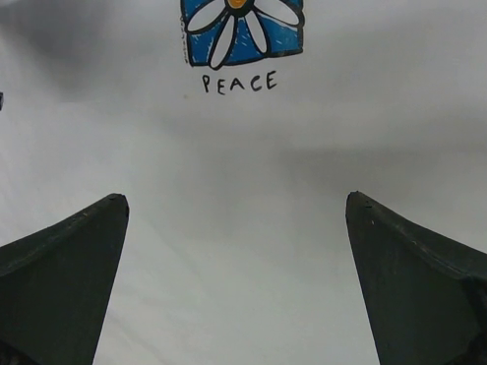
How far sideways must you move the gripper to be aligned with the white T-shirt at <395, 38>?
0.072 m right
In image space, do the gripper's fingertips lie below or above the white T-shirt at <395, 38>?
below
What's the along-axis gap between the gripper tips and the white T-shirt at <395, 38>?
about 0.068 m
